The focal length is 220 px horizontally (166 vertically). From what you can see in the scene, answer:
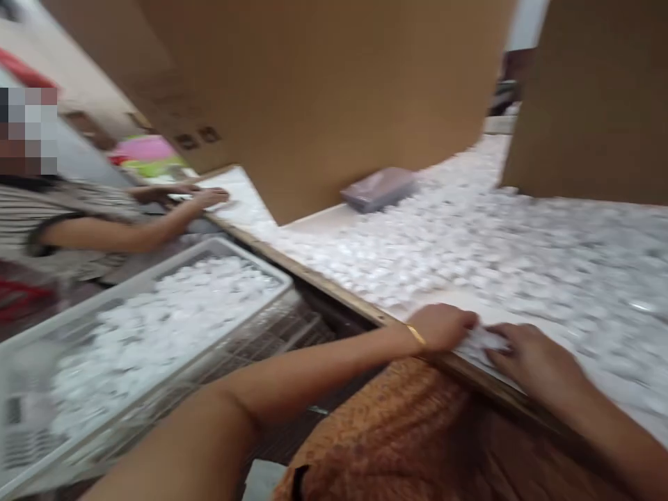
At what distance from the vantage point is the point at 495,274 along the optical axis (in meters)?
0.395

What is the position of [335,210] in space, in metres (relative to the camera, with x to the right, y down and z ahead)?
(0.006, -0.155, 0.642)

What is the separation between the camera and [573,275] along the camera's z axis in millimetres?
369

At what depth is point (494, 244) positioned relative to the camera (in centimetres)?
43.2

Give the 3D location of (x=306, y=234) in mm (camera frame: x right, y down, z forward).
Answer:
(-75, -57, 595)

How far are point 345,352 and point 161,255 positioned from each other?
881 mm

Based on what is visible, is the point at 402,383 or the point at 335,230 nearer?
the point at 402,383

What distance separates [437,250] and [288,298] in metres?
0.399

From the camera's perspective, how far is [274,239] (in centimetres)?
59.8

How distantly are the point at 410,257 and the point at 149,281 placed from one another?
78.6 cm

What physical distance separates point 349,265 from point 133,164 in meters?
1.615

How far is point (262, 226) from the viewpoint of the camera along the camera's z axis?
0.643 meters

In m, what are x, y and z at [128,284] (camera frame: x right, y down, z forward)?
(-0.626, 0.135, 0.684)

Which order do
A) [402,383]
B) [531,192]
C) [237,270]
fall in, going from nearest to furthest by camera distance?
[402,383]
[531,192]
[237,270]

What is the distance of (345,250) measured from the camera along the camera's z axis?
512 millimetres

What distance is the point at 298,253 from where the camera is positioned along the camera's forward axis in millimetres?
538

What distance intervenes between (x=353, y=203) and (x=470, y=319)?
1.476ft

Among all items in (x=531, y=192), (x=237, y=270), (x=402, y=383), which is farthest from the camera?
(x=237, y=270)

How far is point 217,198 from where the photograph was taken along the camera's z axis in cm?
77.1

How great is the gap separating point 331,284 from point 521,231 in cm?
41.2

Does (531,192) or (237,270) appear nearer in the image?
(531,192)

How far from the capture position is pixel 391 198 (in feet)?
2.037
